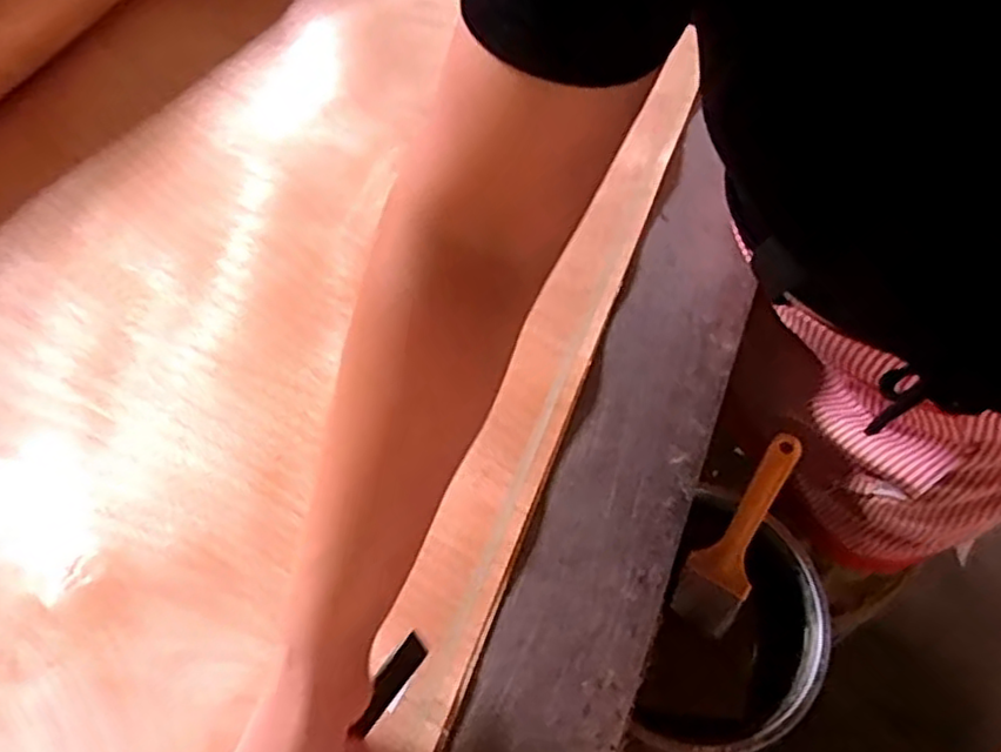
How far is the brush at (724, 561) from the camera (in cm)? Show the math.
Edge pixels: (788, 434), (693, 626)
Real size across the view ≈ 16.1 cm
Size in the image = √((788 − 693)² + (626 − 434)²) = 214 px
Focal length ≈ 750 px
Distance = focal length × real size / size in the image = 750 × 16.1 / 214 = 56.4 cm
